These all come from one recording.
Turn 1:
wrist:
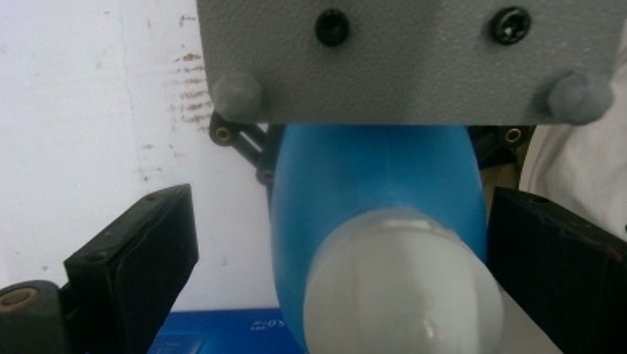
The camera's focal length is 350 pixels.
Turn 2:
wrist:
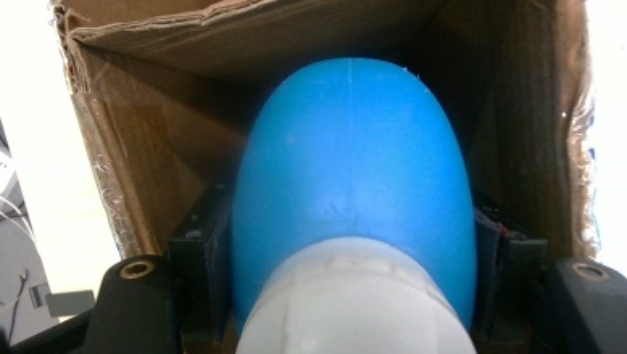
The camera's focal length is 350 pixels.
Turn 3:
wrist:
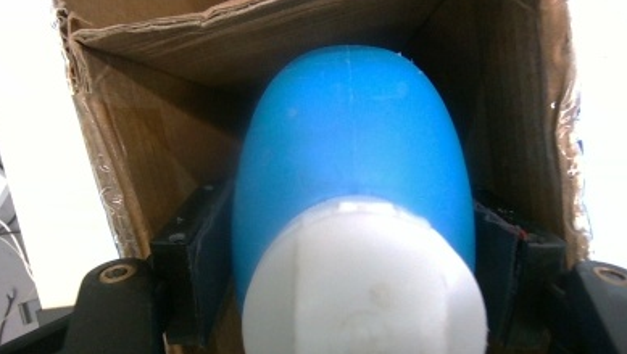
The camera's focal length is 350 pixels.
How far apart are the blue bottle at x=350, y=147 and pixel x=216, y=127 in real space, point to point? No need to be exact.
9 centimeters
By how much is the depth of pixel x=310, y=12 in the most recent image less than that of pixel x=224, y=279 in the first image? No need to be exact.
28 centimeters
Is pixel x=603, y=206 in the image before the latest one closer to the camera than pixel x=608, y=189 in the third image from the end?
Yes
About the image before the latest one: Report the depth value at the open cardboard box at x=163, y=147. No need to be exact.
10 centimeters
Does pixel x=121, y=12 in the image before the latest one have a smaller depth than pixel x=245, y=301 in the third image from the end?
Yes
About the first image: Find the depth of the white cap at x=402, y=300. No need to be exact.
5 centimeters
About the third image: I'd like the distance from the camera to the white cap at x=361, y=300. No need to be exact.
6 centimeters
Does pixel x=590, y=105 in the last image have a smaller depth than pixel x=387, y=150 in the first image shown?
No
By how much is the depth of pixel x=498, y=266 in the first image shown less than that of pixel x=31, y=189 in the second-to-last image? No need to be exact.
19 centimeters
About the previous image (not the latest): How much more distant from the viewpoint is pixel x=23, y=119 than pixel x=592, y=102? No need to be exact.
21 centimeters
